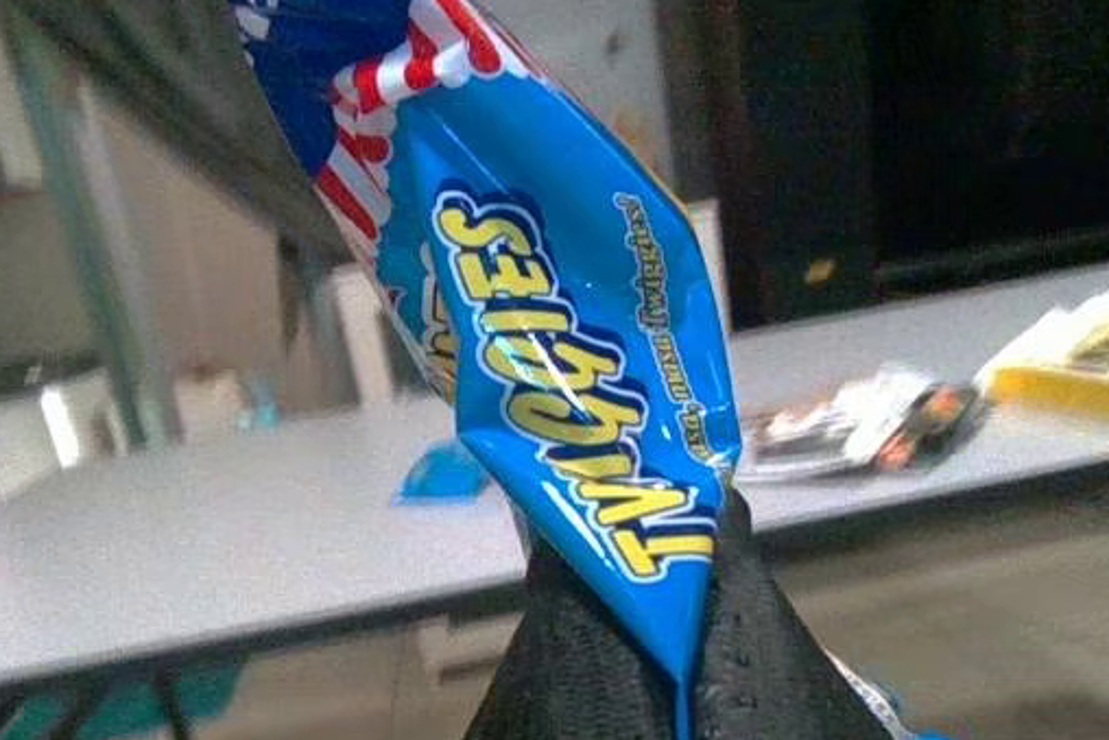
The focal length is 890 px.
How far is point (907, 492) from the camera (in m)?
0.52
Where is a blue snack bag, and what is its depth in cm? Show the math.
Location: (538, 269)
Edges: (428, 378), (688, 227)
Apparent size = √((688 − 428)² + (378 − 227)²) = 301 px
Actual size ≈ 3.3 cm
Distance from the camera = focal length × actual size / apparent size = 890 × 3.3 / 301 = 9.8 cm
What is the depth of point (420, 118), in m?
0.09
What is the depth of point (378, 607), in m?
0.51
